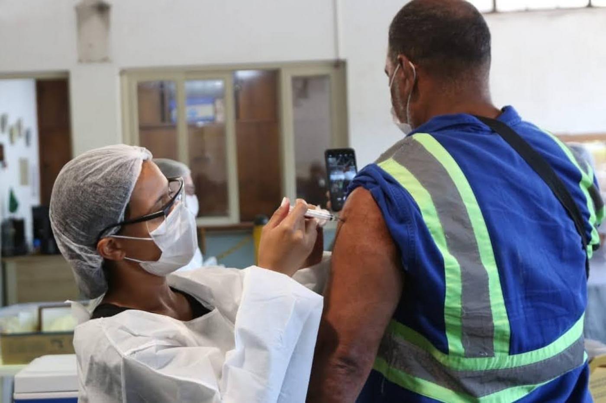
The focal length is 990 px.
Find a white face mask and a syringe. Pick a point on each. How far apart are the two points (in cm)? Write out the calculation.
White face mask: at (171, 242), depth ≈ 169.5 cm
Syringe: at (319, 215), depth ≈ 155.0 cm
Gap across the image ≈ 25.6 cm
Depth gap = 169.5 - 155.0 = 14.5 cm
Distance = √(gap across the image² + depth gap²) = √(25.6² + 14.5²) = 29.4 cm
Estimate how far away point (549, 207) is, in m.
1.437
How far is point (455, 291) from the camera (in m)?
1.373
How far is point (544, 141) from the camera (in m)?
1.505
